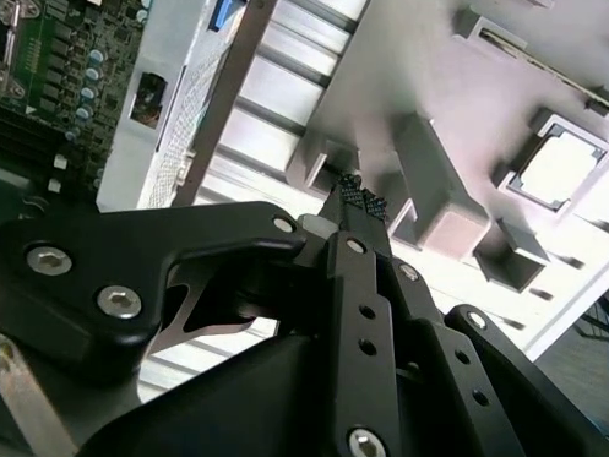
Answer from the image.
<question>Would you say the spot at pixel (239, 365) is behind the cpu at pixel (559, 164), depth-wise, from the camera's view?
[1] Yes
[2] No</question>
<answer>2</answer>
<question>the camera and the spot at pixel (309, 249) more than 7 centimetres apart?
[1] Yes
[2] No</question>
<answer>1</answer>
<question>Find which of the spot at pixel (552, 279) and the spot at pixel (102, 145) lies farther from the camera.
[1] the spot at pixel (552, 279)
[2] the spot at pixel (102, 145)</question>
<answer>1</answer>
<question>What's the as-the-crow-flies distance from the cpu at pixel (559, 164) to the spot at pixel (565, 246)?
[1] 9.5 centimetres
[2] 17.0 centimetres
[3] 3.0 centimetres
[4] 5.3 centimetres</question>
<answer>1</answer>
